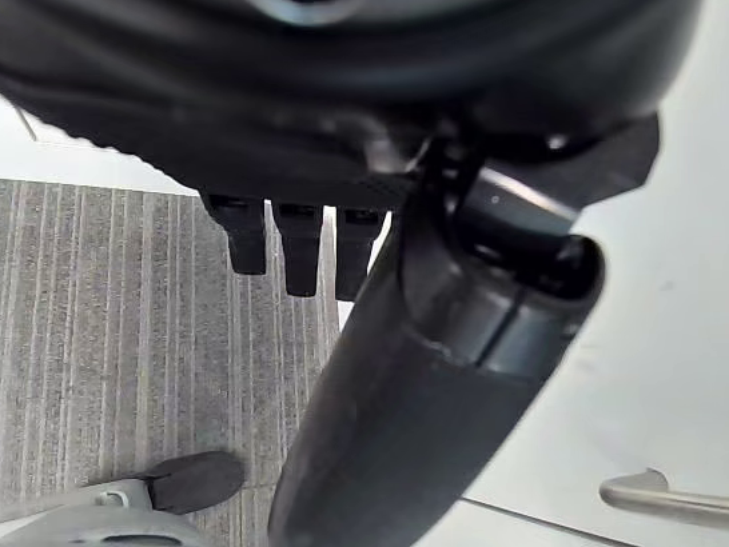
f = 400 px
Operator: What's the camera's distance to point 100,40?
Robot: 45 mm
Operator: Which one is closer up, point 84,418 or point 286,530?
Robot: point 286,530
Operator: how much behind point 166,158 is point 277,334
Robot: 597 mm
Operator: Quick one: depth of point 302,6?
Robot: 43 mm
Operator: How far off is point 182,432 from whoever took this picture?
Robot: 575 mm
